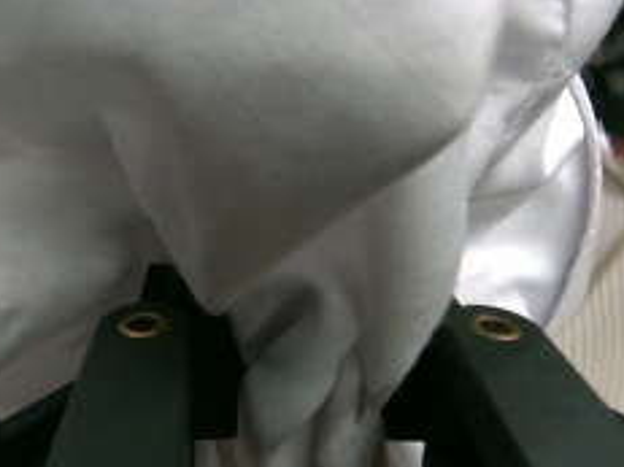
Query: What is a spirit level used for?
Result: It is used to check whether a surface is level or upright.
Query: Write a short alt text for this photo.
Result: A close-up of bunched white fabric between the two dark fingers of a gripper.
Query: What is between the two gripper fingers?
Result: White fabric
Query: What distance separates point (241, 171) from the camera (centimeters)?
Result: 6.1
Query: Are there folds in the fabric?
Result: Yes, the fabric is folded and bunched up.
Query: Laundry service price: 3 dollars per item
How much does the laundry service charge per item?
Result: 3 dollars
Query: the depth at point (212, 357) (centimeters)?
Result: 8.2
